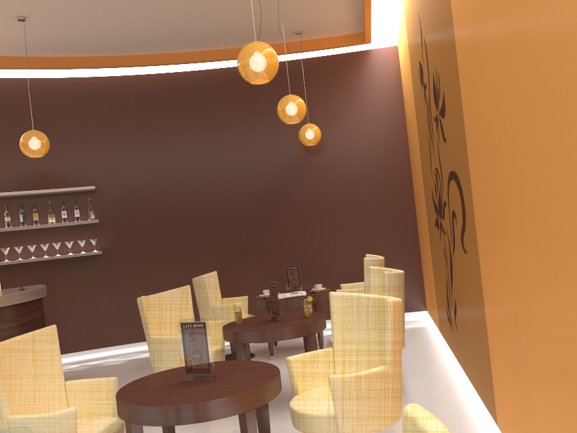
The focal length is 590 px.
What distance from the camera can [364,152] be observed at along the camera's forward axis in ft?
27.1

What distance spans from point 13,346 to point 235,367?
1.26 meters

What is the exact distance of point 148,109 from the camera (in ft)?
27.3

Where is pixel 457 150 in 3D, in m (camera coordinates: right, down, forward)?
(1.14, -0.44, 3.96)

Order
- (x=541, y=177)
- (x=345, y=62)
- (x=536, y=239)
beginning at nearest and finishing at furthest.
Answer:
(x=541, y=177)
(x=536, y=239)
(x=345, y=62)

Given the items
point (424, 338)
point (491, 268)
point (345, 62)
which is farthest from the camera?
point (345, 62)

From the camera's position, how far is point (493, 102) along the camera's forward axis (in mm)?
2771

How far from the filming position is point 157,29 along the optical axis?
718 cm

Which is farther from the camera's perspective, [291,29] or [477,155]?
[291,29]

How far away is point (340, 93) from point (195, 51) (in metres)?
2.09

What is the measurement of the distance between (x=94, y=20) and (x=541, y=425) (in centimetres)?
615

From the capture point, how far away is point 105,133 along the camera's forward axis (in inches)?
322

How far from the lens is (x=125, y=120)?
825cm

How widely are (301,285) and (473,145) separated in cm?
383

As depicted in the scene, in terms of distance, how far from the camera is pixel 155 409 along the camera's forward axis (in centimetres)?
277

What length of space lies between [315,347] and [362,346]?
1.16 meters

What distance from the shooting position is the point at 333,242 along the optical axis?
830 cm

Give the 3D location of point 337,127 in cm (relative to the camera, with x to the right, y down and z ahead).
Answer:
(68, -125, 832)

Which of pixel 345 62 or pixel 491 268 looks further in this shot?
pixel 345 62

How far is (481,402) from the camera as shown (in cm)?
435

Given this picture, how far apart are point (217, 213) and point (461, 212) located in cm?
479

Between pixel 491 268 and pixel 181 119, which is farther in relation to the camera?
pixel 181 119

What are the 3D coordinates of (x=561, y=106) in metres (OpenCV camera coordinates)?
(0.85, -0.34, 1.84)
